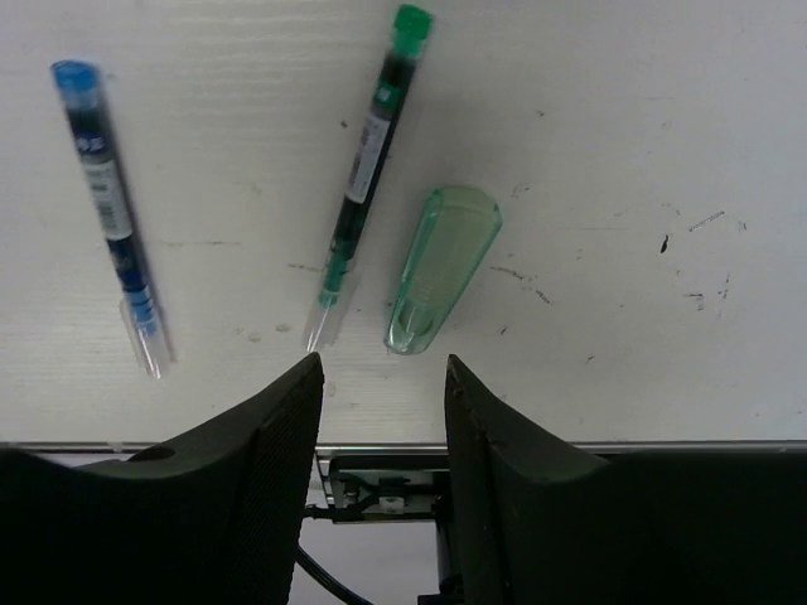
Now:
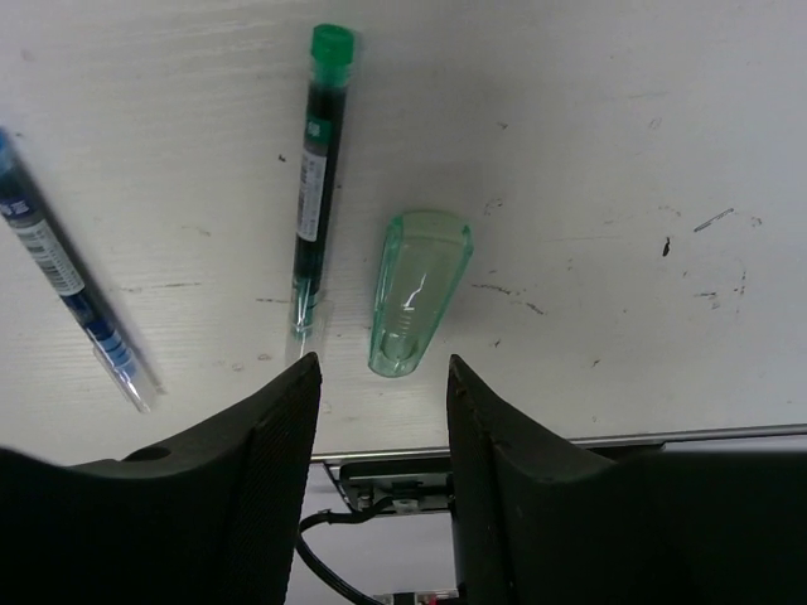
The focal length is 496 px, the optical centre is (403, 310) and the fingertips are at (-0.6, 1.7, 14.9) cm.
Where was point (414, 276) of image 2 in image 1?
[446, 245]
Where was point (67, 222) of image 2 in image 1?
[130, 167]
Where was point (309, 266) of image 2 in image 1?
[351, 229]
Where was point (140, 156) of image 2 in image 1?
[216, 109]
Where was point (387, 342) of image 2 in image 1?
[406, 314]
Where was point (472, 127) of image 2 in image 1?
[514, 112]
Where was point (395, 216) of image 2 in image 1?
[434, 189]
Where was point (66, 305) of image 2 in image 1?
[109, 251]
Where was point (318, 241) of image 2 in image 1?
[364, 204]
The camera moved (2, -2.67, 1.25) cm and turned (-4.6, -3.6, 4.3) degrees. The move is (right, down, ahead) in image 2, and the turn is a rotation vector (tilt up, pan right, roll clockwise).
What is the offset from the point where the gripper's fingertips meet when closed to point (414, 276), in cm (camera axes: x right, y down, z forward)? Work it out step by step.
Match in image 1: (446, 245)
Lens distortion: small
With the camera's turn undone = (446, 245) rotated by (4.6, 3.6, -4.3) degrees = (472, 199)
Shift in y = 199 − 276 = -77 px
Pixels from centre = 199 − 310 = -111 px
Depth = (focal length × move down − pixels from centre × move ahead) ÷ shift = (496 × (-2.67) − (-111) × 1.25) ÷ (-77) = (-1324.32 − (-138.75)) ÷ (-77) = -1185.57 ÷ (-77) = 15.4 cm
Right of the camera = (x − centre x) × depth ÷ focal length = (414 − 403) × 15.4 ÷ 496 = 0.3 cm
Down from the camera = (y − centre y) × depth ÷ focal length = (276 − 310) × 15.4 ÷ 496 = -1.1 cm
Offset = (right, down, depth) − fingertips = (0.3, -1.1, 15.4) − (-0.6, 1.7, 14.9) = (0.9, -2.8, 0.5) cm
Would closing now pinch that exact spot? no
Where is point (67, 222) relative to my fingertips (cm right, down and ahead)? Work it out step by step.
Match in image 1: (130, 167)
Lens distortion: small
With the camera's turn undone = (130, 167) rotated by (4.6, 3.6, -4.3) degrees = (152, 148)
Shift in x = 152 − 67 = 85 px
Pixels from centre = 152 − 403 = -251 px
Depth = (focal length × move right − pixels from centre × move ahead) ÷ shift = (496 × 2 − (-251) × 1.25) ÷ 85 = (992 − (-313.75)) ÷ 85 = 1305.75 ÷ 85 = 15.4 cm
Right of the camera ≈ -10.6 cm
Down from the camera ≈ -2.8 cm
Offset = (right, down, depth) − fingertips = (-10.6, -2.8, 15.4) − (-0.6, 1.7, 14.9) = (-10.0, -4.5, 0.5) cm
Would closing now pinch that exact spot? no
